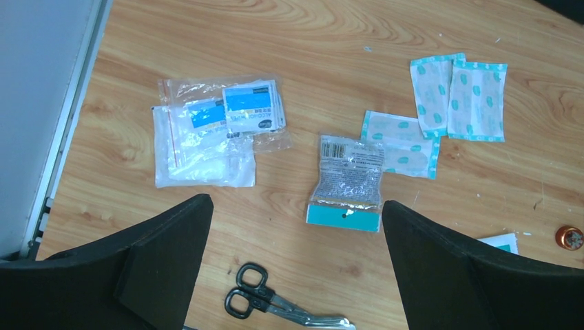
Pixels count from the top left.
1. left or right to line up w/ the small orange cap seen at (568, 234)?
right
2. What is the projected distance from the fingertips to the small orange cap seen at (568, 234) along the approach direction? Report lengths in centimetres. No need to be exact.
8 cm
